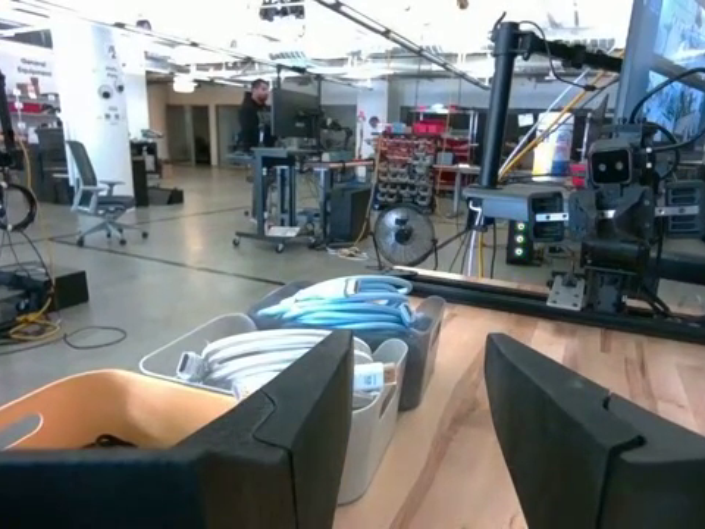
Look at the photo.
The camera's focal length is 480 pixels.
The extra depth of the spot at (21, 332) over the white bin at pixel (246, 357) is 2.882m.
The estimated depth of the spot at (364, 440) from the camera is 0.341m.
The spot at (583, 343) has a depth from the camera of 0.598m.
